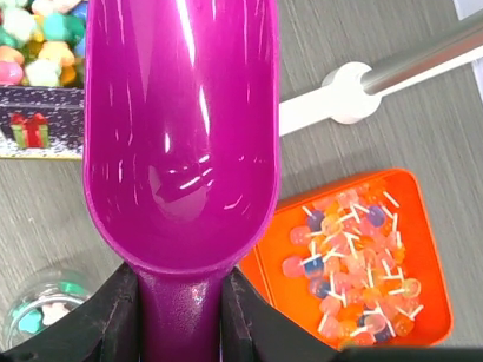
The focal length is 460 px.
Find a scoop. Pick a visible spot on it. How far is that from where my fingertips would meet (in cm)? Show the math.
Where the fingertips would meet: pixel (182, 273), depth ≈ 14.9 cm
Scoop: pixel (183, 38), depth ≈ 14.2 cm
Forward = object depth - fingertip depth = 14.2 - 14.9 = -0.7 cm
Right of the fingertips ≈ 0.0 cm
Down from the fingertips ≈ -7.3 cm
Distance = √(forward² + right² + down²) = √((-0.7)² + 0.0² + (-7.3)²) = 7.3 cm
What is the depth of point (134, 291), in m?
0.12
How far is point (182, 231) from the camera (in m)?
0.14
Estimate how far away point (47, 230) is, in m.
0.41
